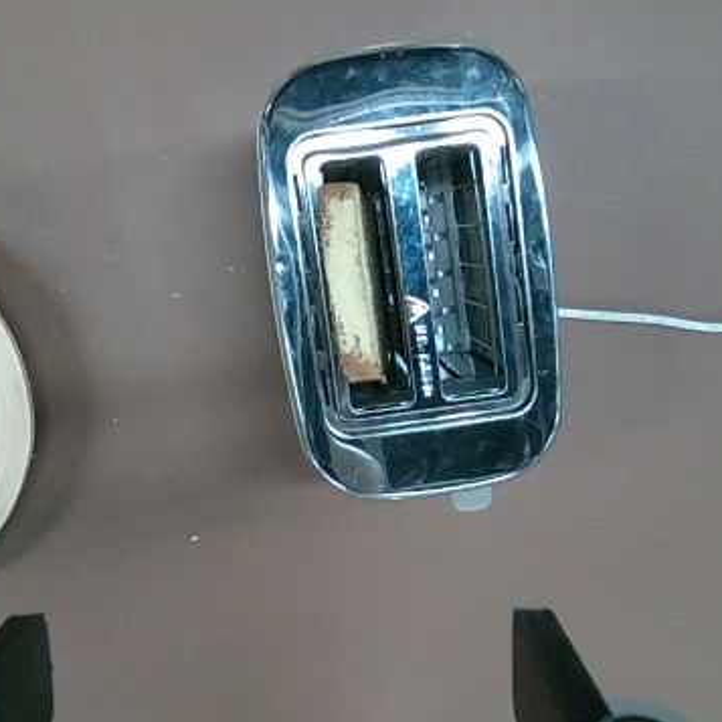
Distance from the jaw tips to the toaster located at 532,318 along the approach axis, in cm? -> 27.8 centimeters
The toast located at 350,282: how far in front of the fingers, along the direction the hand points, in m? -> 0.280 meters
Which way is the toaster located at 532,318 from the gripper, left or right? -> Right
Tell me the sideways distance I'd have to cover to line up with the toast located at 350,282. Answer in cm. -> 2.3 centimeters right
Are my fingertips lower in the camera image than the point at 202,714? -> No
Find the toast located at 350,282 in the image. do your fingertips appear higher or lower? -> Lower
